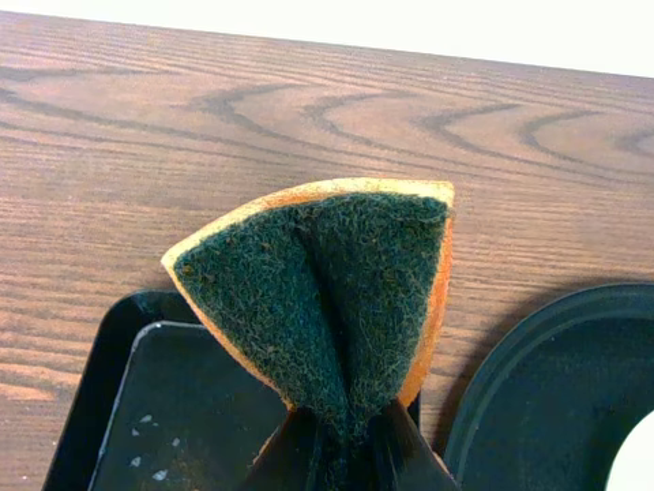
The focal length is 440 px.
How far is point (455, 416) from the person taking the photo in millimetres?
271

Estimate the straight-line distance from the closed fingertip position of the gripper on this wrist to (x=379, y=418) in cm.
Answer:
2.2

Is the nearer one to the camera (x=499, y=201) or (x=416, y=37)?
(x=499, y=201)

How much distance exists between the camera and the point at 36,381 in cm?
27.5

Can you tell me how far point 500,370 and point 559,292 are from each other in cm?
9.2

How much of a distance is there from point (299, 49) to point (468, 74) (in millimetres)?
173

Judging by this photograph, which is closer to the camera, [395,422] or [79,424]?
[395,422]

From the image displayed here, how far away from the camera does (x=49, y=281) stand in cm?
30.5

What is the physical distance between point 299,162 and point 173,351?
17.7 centimetres

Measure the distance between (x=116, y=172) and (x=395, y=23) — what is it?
0.947ft

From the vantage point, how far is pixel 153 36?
1.403 feet

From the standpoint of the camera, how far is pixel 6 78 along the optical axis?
0.39 m

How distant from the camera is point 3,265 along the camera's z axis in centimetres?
30.8

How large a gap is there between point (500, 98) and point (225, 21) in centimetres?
27.9

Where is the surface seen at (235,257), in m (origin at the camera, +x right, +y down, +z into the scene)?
(-0.018, 0.002, 0.090)

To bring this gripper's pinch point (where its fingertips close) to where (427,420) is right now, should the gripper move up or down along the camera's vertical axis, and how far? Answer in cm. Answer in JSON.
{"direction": "down", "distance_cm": 7.9}

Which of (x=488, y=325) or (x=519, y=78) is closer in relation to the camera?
(x=488, y=325)

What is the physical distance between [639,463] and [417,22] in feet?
1.32

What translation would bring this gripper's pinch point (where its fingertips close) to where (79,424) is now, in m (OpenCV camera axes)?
(-0.143, 0.068, 0.160)

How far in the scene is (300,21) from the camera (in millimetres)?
423

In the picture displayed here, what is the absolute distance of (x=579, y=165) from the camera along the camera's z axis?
401 mm

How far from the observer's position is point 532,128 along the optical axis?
16.42 inches

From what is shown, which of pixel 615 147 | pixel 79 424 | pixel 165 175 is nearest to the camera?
pixel 79 424

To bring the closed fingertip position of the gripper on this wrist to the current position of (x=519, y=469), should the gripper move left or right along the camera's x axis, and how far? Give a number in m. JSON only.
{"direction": "right", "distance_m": 0.117}

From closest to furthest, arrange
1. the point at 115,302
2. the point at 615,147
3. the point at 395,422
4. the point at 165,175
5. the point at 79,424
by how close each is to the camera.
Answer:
the point at 395,422
the point at 79,424
the point at 115,302
the point at 165,175
the point at 615,147

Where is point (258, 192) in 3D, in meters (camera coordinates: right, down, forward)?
(-0.054, -0.042, 0.354)

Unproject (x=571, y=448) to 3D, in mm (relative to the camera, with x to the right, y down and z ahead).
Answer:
(159, 131, 277)
